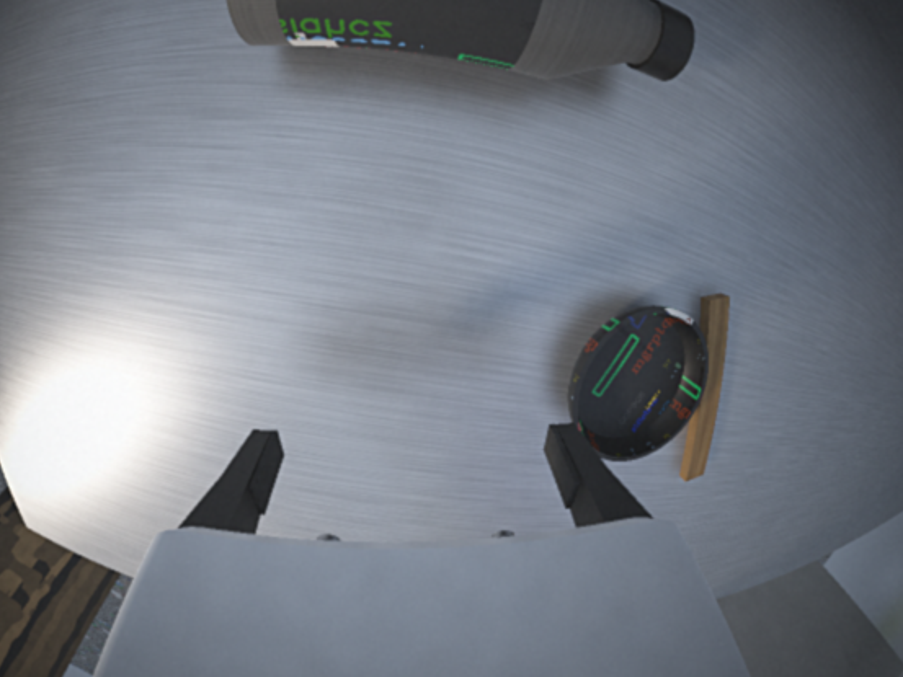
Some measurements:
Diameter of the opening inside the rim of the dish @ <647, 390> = 6.9 cm
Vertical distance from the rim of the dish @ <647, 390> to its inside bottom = 1.3 cm
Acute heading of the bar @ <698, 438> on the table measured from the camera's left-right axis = 81°
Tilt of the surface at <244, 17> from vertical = 24°
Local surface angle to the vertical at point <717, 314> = 88°
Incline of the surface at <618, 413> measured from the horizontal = 0°
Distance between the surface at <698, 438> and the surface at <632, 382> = 6.4 cm
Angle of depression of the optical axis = 70°
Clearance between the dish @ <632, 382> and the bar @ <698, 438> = 0.8 cm
